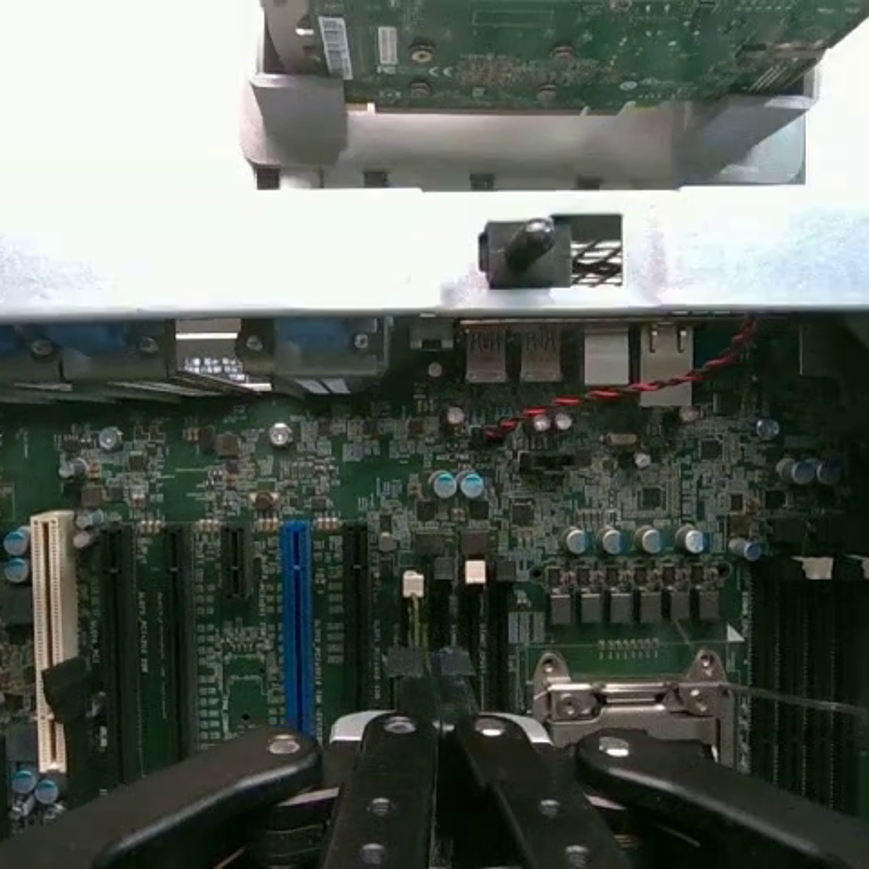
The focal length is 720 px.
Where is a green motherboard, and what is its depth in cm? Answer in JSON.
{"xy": [444, 55], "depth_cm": 20.8}
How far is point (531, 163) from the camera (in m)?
0.260
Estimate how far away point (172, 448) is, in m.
0.248
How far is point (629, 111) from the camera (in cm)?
25.5
